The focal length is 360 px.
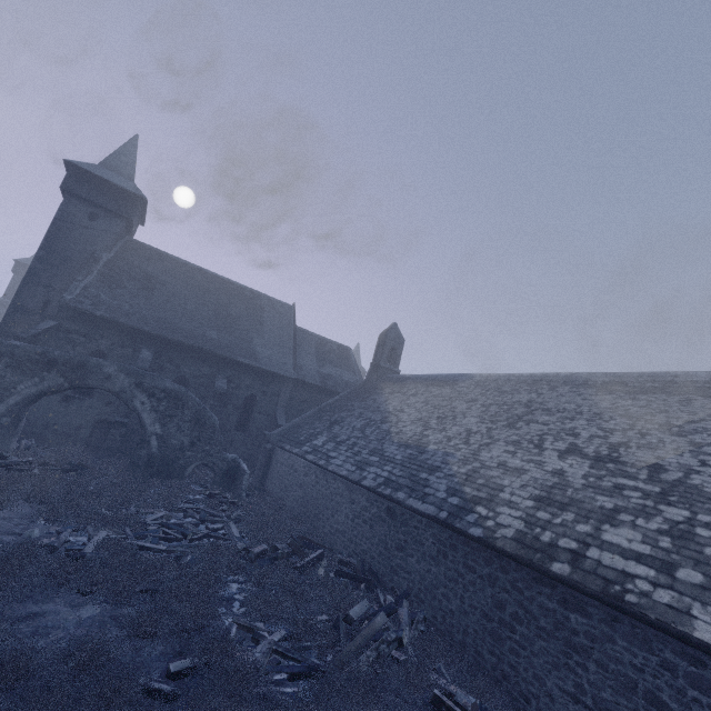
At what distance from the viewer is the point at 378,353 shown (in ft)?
85.6

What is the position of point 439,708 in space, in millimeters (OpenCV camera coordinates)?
(1416, 5953, 6000)

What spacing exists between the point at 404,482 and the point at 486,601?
14.0 feet

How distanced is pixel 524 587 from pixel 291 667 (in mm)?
4926

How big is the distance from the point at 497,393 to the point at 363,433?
640 cm

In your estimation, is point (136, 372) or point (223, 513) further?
point (136, 372)

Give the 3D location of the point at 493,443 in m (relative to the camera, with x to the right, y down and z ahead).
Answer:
(4.68, 2.99, 12.02)

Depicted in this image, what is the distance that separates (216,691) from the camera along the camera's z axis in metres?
5.29

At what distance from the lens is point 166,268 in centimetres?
2408

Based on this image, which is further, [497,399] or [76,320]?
[76,320]

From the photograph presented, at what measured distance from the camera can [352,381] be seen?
94.4 ft

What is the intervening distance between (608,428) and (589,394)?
256 centimetres

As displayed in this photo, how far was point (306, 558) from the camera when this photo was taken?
1116 cm

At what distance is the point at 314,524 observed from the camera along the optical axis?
14969 mm

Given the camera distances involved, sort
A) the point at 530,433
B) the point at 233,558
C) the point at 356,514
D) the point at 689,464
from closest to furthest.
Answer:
1. the point at 689,464
2. the point at 233,558
3. the point at 530,433
4. the point at 356,514

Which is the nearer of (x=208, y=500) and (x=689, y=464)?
(x=689, y=464)

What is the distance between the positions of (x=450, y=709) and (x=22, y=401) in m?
17.8

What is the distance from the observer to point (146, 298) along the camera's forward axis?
21.6 m

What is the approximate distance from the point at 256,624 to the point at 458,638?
4694 millimetres

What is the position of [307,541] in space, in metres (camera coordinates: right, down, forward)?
(-1.62, 6.25, 11.94)

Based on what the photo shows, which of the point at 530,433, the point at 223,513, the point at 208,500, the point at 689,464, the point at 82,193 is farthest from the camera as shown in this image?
the point at 82,193

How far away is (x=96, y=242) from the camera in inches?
846

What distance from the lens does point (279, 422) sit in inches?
906
